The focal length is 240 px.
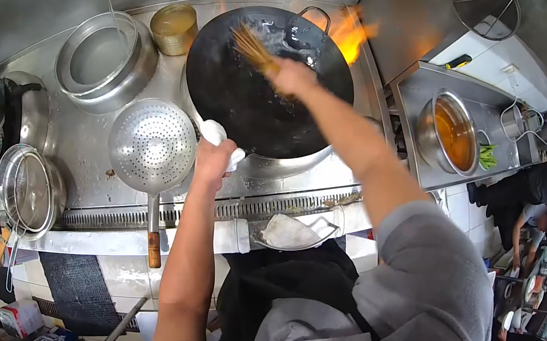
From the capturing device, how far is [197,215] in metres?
0.38

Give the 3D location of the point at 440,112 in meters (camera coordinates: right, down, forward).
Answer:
(0.611, -0.210, 0.701)

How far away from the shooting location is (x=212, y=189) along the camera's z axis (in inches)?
16.58

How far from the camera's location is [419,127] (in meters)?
0.67

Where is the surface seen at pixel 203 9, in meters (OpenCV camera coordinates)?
(-0.255, -0.635, 0.755)

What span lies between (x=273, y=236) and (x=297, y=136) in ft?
0.87

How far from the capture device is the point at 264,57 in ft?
1.91

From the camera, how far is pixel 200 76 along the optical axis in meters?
0.53

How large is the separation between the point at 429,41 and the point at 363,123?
1.762 ft

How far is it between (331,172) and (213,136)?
3.492ft

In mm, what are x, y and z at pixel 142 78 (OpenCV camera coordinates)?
(-414, -303, 648)

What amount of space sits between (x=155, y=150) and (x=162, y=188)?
0.12 m

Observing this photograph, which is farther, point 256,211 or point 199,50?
point 256,211

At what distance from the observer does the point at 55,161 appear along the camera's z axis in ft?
1.97

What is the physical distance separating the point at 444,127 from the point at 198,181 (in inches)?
31.42

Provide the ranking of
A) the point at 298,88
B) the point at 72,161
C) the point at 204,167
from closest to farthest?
the point at 204,167 → the point at 298,88 → the point at 72,161

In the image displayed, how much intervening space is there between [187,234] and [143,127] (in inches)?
16.06

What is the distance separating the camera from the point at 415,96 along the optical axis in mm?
762

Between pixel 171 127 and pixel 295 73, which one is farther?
pixel 171 127

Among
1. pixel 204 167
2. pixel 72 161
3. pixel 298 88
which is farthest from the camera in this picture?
pixel 72 161

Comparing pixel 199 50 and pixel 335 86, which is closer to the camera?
pixel 199 50

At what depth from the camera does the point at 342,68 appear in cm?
61.9

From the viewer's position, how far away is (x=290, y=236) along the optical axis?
639 mm
